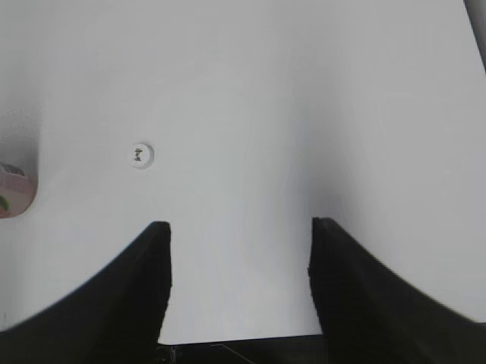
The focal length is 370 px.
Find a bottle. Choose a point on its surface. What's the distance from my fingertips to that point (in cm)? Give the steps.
Where the fingertips would meet: at (241, 246), depth ≈ 12.1 cm
Bottle: at (17, 189), depth ≈ 40.8 cm
Forward = object depth − fingertip depth = 40.8 − 12.1 = 28.7 cm
Right of the fingertips ≈ -24.5 cm
Down from the fingertips ≈ -0.2 cm
Distance = √(forward² + right² + down²) = √(28.7² + (-24.5)² + (-0.2)²) = 37.7 cm
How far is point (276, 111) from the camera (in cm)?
42.7
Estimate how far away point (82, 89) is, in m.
0.461
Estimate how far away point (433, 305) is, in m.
0.073
